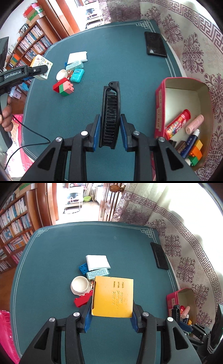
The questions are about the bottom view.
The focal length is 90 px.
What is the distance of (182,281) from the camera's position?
0.314 metres

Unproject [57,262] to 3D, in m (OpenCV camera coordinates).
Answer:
(-0.197, -0.052, 0.269)

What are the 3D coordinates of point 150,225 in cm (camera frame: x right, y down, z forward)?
(25.8, -32.8, 43.6)

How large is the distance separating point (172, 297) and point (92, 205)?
11.565 ft

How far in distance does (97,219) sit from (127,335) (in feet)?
7.552

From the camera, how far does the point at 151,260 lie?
1.162 feet

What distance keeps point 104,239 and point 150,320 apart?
0.357m

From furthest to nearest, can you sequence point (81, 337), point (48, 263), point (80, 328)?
point (48, 263), point (81, 337), point (80, 328)

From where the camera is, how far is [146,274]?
314mm

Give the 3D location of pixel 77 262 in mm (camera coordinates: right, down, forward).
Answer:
(-115, -47, 282)

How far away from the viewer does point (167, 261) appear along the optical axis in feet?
1.250

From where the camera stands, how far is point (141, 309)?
8.8 centimetres

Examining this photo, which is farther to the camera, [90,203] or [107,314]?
[90,203]

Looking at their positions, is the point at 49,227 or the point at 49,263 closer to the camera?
the point at 49,263

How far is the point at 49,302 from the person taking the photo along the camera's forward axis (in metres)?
0.209

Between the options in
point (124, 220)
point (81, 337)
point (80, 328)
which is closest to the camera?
point (80, 328)

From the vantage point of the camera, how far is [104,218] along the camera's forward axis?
28.80 inches

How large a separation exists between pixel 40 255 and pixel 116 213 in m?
0.417

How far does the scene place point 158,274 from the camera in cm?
32.9

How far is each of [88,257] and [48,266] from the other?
15.8 cm

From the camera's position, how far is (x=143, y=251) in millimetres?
366

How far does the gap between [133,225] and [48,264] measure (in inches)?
19.68

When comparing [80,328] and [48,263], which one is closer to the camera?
[80,328]
